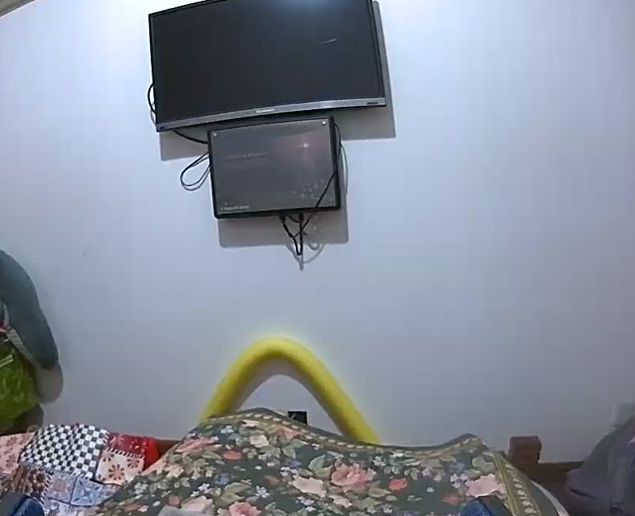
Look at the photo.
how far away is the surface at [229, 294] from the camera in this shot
Close to 160 cm.
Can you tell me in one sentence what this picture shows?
It shows a room with two dark screens mounted on a pale wall above a floral cover and a bent yellow tube.
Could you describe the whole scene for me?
Two dark screens, one above the other, hang on a plain pale wall with loose black cables around them. Below, a bent yellow tube stands behind a dark green floral cover, with a colourful patchwork cloth to its left. Grey and bright green items sit at the left edge, and something grey is at the lower right.
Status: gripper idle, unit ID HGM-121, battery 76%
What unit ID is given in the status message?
The unit ID is HGM-121.
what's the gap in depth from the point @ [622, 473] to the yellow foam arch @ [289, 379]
It's 44 cm deeper.
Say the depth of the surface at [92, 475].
Close to 94 cm.
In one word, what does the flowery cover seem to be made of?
Fabric
